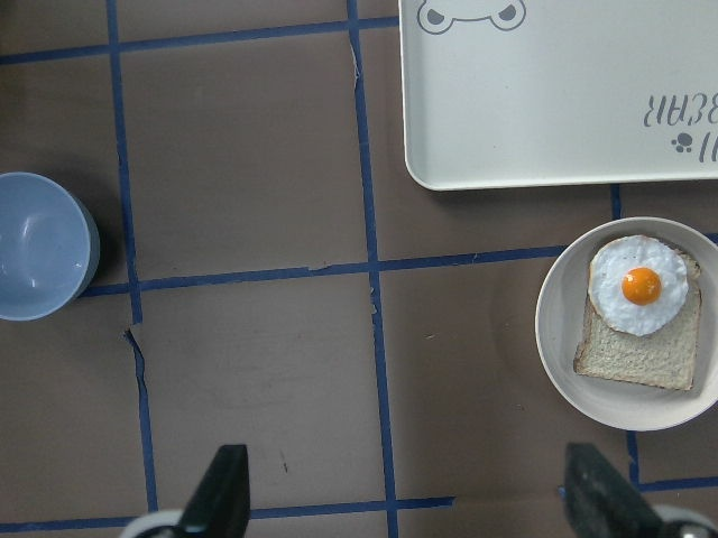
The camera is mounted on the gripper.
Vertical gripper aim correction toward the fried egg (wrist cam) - up
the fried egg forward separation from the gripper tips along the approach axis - 31.7 centimeters
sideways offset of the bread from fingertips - right: 26.5 centimeters
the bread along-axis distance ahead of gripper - 32.6 centimeters
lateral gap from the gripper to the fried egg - right: 23.4 centimeters
